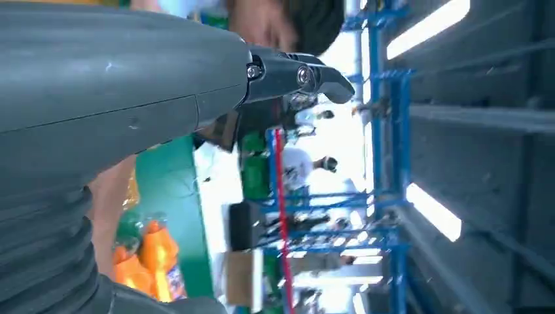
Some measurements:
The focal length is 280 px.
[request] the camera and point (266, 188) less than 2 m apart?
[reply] No.
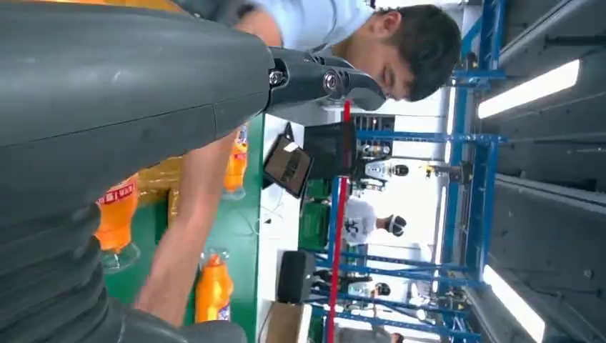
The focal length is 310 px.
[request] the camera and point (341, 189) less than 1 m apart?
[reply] No.
